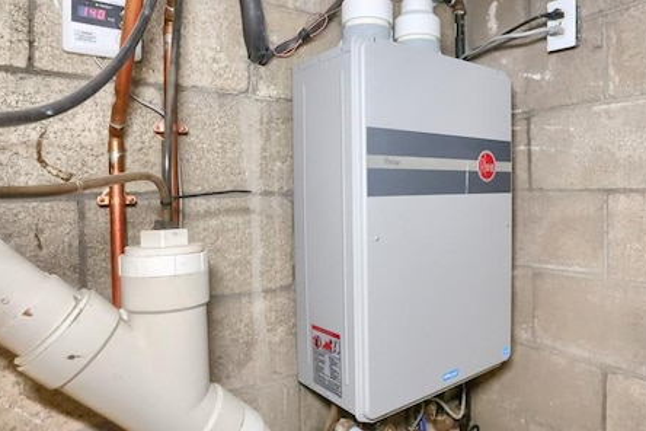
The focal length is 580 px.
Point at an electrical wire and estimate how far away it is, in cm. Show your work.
Position in the image: (509, 40)
Edge pixels: (461, 57), (562, 28)
Size in pixels = √((562 - 461)² + (57 - 28)²) = 105 px
Physical size ≈ 20.1 cm
Depth = focal length · physical size / size in pixels = 580 · 20.1 / 105 = 111.0 cm
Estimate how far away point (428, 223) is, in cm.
93.5
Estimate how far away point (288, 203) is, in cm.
102.9
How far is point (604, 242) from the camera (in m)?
1.053
